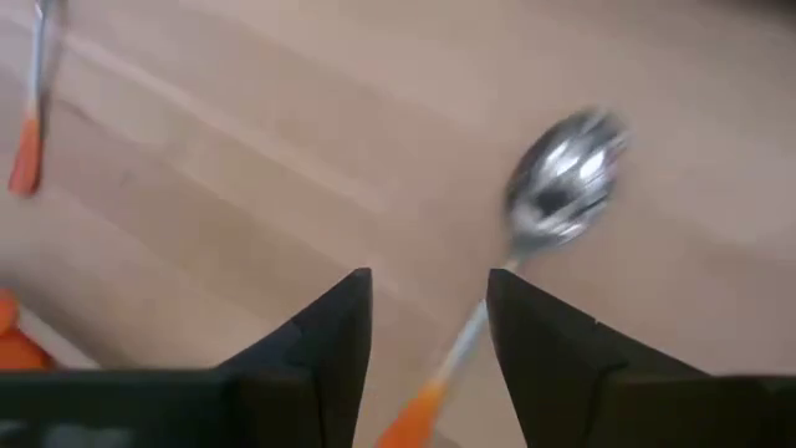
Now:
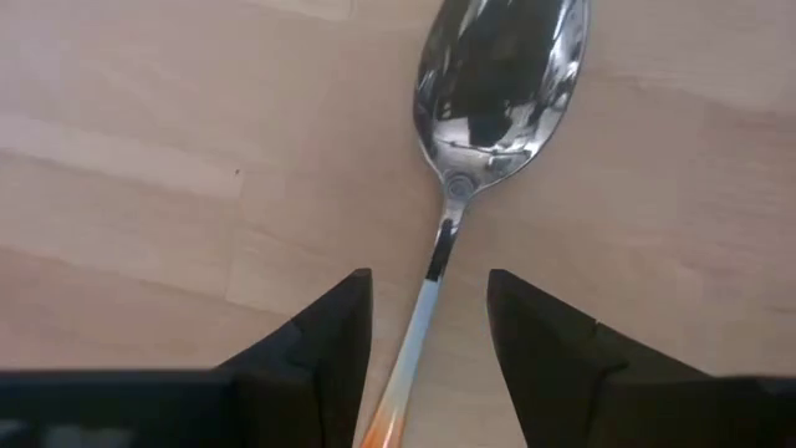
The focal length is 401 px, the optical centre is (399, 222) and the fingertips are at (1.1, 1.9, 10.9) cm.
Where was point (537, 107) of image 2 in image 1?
[583, 206]
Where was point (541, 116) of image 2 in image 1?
[585, 212]
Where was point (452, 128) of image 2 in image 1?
[524, 209]
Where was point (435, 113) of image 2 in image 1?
[518, 198]
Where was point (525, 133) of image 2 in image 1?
[572, 220]
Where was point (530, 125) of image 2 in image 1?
[576, 216]
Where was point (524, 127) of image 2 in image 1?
[572, 216]
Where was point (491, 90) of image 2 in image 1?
[555, 191]
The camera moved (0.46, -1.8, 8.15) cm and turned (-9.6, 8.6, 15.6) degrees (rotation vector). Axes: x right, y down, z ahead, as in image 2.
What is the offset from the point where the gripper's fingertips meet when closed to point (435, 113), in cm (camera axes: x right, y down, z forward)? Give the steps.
Match in image 1: (518, 198)
Lens distortion: small
Without the rotation = (518, 198) rotated by (9.6, -8.6, -15.6) degrees = (438, 108)
Disparity in y = 108 - 113 = -5 px, too small to triangulate
Depth by eye: about 11.7 cm
Right of the camera = (x - centre x) * depth / focal length = (435 - 399) * 11.7 / 401 = 1.1 cm
Down from the camera = (y - centre y) * depth / focal length = (113 - 222) * 11.7 / 401 = -3.2 cm
Offset = (right, down, depth) - fingertips = (1.1, -3.2, 11.7) - (1.1, 1.9, 10.9) = (0.0, -5.1, 0.8) cm
Would the fingertips close on that exact spot? no
